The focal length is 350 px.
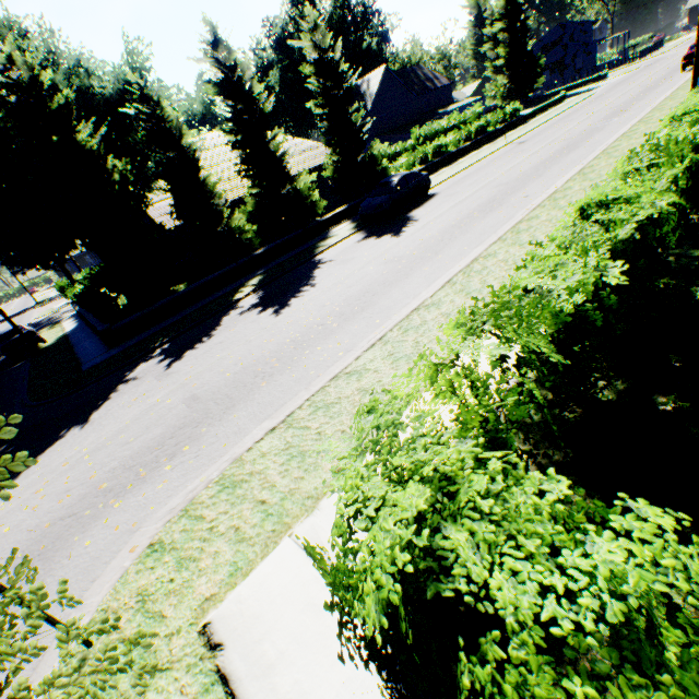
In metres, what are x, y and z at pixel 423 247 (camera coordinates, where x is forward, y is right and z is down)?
(12.20, 2.57, -3.56)

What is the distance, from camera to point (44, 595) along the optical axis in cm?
132

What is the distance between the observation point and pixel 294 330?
9.82 metres

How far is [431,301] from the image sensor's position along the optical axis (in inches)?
321

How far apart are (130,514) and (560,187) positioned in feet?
50.2

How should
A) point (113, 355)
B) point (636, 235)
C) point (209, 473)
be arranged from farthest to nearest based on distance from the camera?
point (113, 355) → point (209, 473) → point (636, 235)

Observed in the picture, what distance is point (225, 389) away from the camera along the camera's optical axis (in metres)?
8.22

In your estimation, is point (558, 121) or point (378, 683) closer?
point (378, 683)

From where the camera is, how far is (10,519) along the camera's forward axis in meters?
6.66

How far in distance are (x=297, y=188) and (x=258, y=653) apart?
1925 centimetres

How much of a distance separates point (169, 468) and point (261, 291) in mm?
9620

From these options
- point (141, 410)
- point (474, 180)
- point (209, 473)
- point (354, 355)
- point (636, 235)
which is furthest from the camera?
point (474, 180)

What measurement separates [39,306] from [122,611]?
5969cm

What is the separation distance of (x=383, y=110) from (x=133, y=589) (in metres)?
57.0

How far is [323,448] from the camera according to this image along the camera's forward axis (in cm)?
294

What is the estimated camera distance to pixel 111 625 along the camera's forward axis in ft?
4.50

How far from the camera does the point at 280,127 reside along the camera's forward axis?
6234cm

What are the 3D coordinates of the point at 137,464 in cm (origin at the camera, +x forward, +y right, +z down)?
(678, -412, 224)

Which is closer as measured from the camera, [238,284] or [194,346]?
[194,346]

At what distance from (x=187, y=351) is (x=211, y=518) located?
779 cm

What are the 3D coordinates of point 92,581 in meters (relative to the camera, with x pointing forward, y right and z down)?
(4.72, -3.48, 3.14)

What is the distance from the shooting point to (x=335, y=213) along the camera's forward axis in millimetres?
21234

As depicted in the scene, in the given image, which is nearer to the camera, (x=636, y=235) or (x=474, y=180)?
(x=636, y=235)
